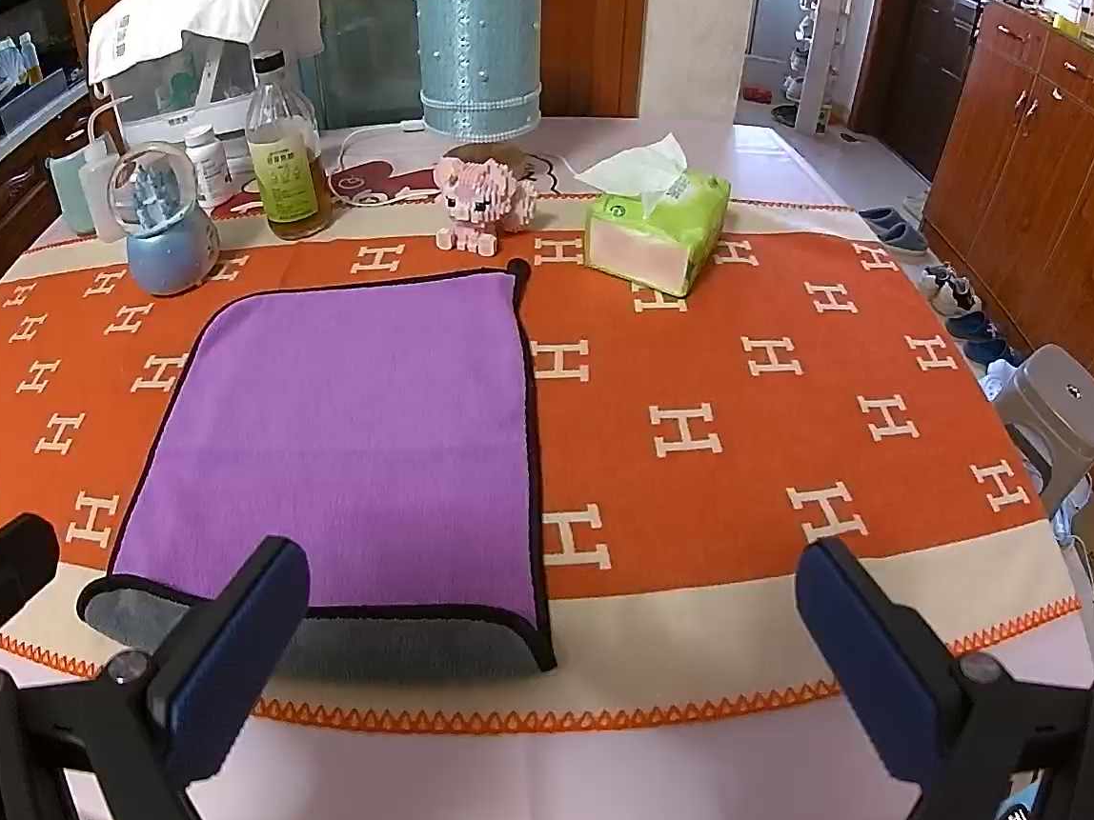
- Seen from the reverse side of a transparent slide of this photo, which side of the blue lamp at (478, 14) is the bottle at (282, 118) on: right or left?
- Right
- If the bottle at (282, 118) is tapped gently on its left side as the camera sees it, so it shifts a bit, are the green tissue pack and the bottle at (282, 118) further apart or closer together afterwards?
- Closer together
